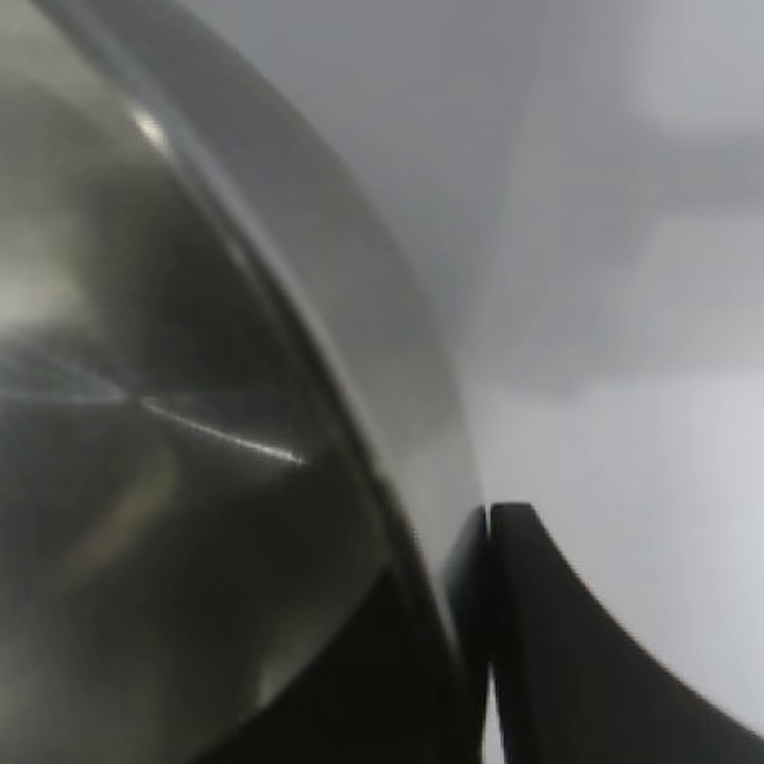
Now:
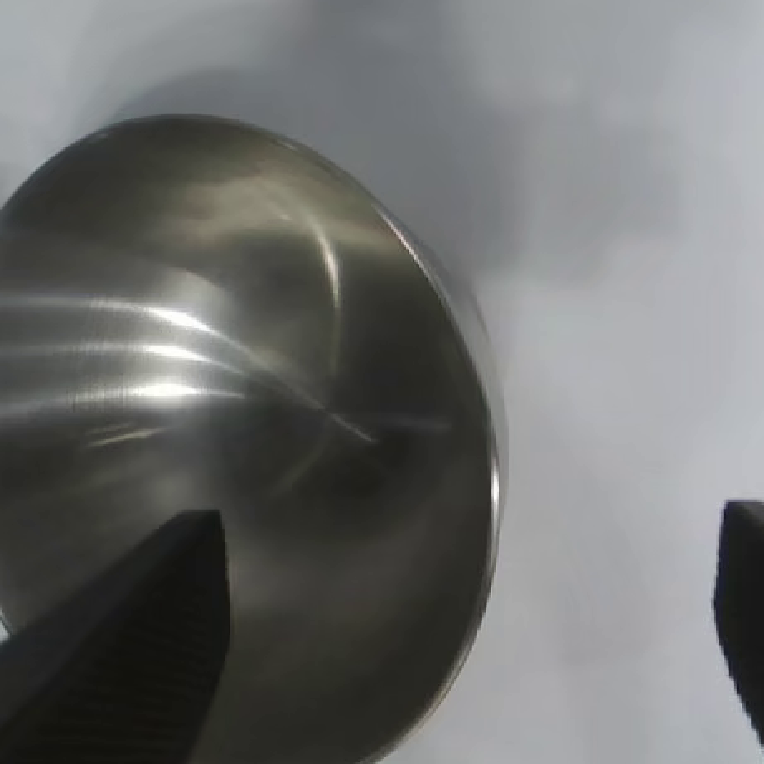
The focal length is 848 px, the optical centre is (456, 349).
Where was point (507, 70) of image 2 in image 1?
out of view
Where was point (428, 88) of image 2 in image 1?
out of view
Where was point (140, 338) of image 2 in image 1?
out of view
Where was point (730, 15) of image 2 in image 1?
out of view
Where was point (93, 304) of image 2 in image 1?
out of view
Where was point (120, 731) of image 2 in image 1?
on the gripper
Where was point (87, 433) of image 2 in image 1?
out of view
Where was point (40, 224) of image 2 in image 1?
out of view
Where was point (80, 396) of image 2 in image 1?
out of view
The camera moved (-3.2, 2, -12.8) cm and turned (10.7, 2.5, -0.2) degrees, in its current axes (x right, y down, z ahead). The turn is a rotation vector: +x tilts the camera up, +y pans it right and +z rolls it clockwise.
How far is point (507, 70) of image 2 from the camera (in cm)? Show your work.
Match in image 1: out of view, so can't triangulate
Estimated depth: about 24.5 cm
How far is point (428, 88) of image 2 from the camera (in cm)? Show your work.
Match in image 1: out of view, so can't triangulate
Estimated depth: about 25.2 cm
